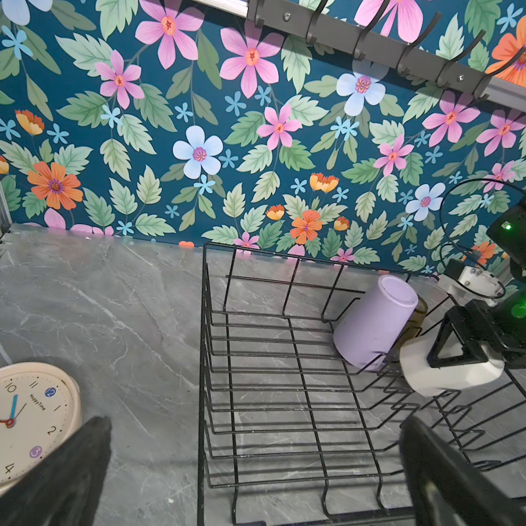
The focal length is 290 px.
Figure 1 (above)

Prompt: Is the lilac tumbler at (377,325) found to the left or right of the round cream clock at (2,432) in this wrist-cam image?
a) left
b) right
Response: b) right

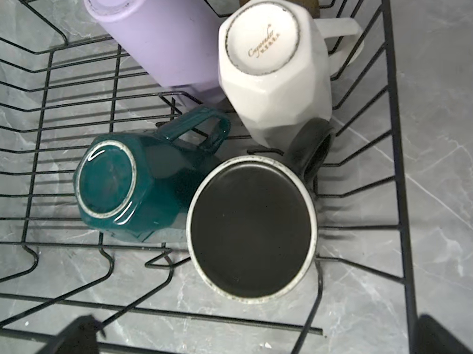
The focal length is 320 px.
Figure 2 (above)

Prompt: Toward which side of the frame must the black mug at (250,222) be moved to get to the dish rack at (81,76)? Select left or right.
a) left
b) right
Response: a) left

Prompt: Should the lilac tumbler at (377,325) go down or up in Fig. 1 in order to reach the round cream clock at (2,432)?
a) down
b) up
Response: a) down

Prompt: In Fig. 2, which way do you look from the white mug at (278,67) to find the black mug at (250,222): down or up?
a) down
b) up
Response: a) down

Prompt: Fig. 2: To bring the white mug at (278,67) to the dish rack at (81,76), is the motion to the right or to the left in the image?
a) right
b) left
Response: b) left

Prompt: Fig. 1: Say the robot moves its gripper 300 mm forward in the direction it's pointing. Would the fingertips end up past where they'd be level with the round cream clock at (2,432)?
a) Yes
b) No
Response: a) Yes

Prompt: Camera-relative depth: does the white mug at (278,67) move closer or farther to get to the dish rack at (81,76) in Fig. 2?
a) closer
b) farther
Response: b) farther

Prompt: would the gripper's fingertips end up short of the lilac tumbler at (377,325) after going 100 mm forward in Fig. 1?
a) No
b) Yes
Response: b) Yes

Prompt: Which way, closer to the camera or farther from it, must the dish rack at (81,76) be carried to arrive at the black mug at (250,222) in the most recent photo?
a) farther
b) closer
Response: b) closer

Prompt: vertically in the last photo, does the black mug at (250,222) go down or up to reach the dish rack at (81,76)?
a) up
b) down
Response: a) up

